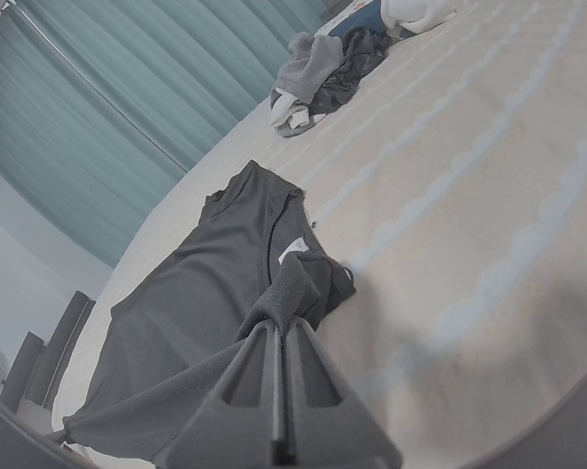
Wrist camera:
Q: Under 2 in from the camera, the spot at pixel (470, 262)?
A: No
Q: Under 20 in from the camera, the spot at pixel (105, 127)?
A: No
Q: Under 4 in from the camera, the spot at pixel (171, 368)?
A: No
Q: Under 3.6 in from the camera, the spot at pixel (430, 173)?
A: No
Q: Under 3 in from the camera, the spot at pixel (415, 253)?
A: No
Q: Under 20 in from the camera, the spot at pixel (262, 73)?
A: No
